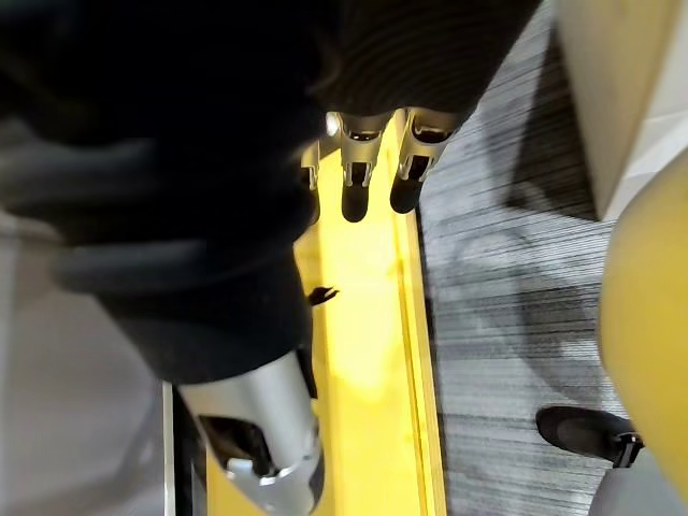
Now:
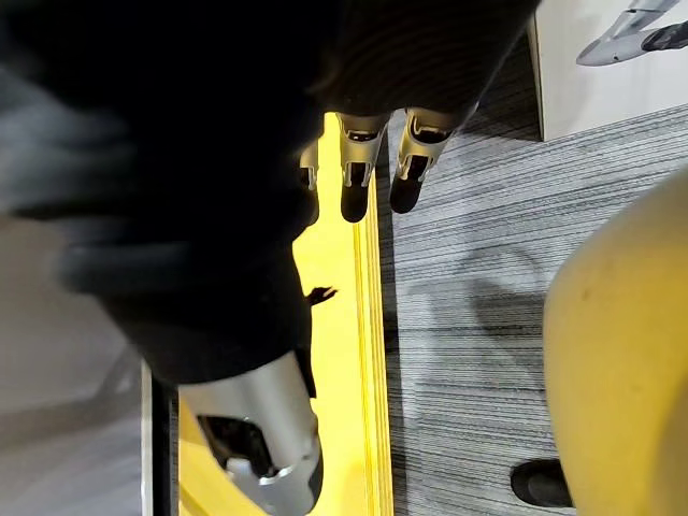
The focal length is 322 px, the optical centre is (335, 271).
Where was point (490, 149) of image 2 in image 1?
[542, 223]
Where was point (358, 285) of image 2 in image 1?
[410, 392]
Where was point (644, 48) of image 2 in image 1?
out of view
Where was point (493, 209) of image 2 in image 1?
[549, 288]
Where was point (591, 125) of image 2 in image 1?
hidden
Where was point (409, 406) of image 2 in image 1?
[458, 498]
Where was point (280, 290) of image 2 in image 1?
on the gripper
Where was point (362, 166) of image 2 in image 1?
on the gripper
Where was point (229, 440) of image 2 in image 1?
on the gripper
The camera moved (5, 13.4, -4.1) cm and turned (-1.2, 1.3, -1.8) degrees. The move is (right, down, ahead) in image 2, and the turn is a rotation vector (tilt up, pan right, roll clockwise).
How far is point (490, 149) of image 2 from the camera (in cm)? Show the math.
Match in image 1: (542, 223)
Lens distortion: small
Without the rotation = (542, 223) rotated by (1.2, -1.3, 1.8) degrees = (534, 223)
Parallax in y = 223 - 149 = 74 px
Pixels from centre = 223 - 271 = -48 px
Depth = (focal length × move down - pixels from centre × move ahead) / parallax = (322 × 13.4 - (-48) × (-4.1)) / 74 = (4314.8 - 196.8) / 74 = 4118 / 74 = 55.6 cm
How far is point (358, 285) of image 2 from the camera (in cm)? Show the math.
Match in image 1: (410, 392)
Lens distortion: small
Without the rotation = (410, 392) rotated by (1.2, -1.3, 1.8) degrees = (398, 386)
Parallax in y = 386 - 285 = 101 px
Pixels from centre = 386 - 271 = 115 px
Depth = (focal length × move down - pixels from centre × move ahead) / parallax = (322 × 13.4 - 115 × (-4.1)) / 101 = (4314.8 - (-471.5)) / 101 = 4786.3 / 101 = 47.4 cm
